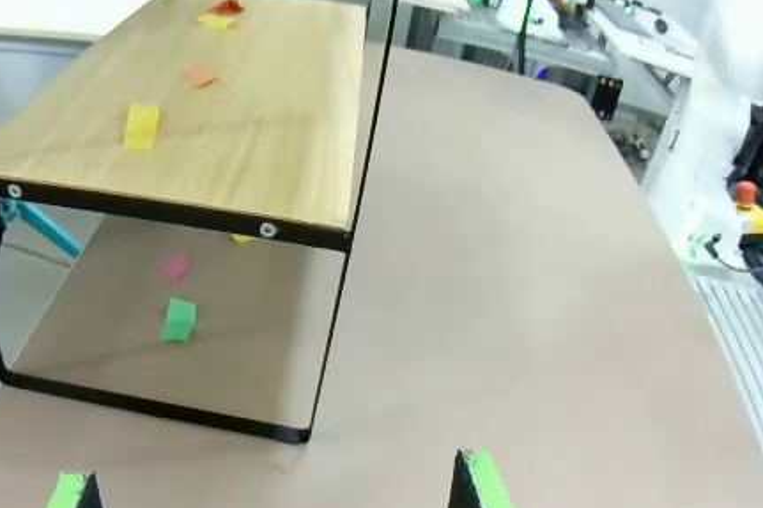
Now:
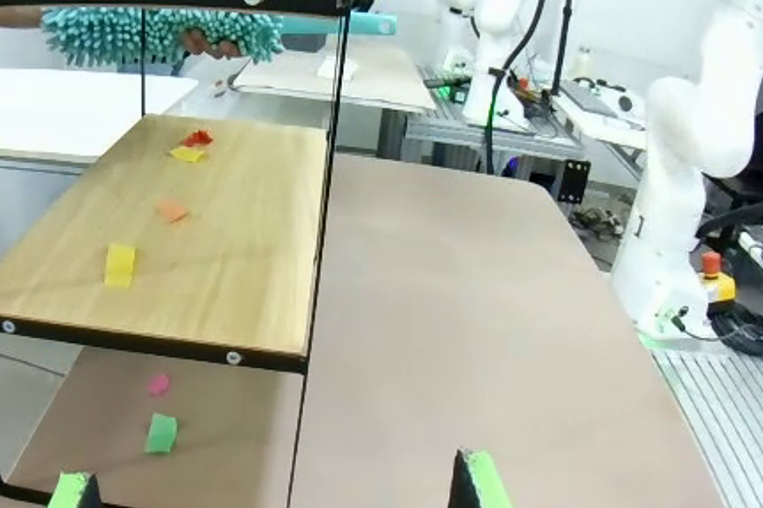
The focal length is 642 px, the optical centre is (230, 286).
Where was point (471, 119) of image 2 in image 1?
[504, 24]
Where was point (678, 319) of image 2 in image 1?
[711, 246]
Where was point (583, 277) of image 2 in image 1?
[619, 189]
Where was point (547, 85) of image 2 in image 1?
[582, 0]
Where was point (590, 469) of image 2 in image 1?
[629, 387]
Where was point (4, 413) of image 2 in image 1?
[14, 304]
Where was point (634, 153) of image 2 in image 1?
[668, 76]
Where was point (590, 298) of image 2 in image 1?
[626, 211]
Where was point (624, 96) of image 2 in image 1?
[659, 19]
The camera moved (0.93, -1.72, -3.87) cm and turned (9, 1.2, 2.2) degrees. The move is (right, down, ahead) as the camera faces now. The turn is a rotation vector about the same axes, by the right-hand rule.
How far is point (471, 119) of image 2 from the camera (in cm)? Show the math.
In image 1: (504, 24)
Lens distortion: too large to triangulate
Estimated depth ≈ 185.0 cm
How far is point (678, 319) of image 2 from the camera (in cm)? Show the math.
In image 1: (711, 246)
Lens distortion: too large to triangulate
Estimated depth ≈ 84.7 cm
